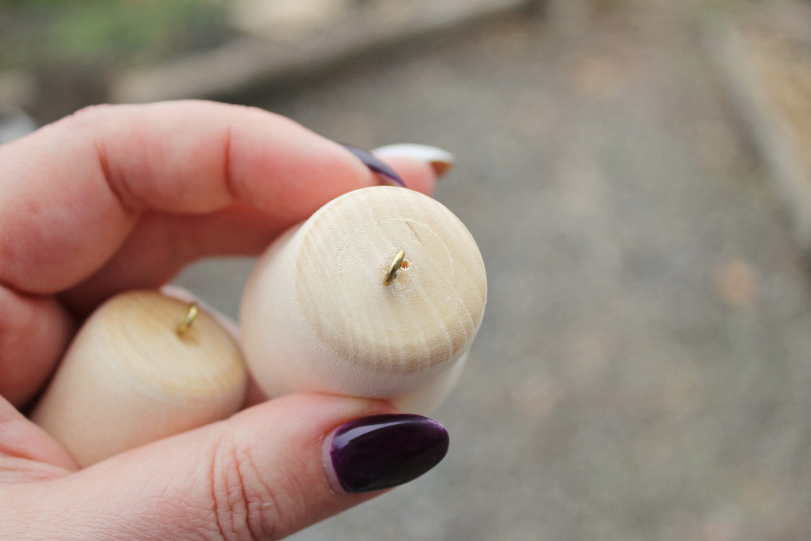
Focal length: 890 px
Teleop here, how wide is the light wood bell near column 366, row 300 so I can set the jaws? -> About 3.2 cm
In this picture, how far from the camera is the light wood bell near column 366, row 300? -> About 11.0 cm
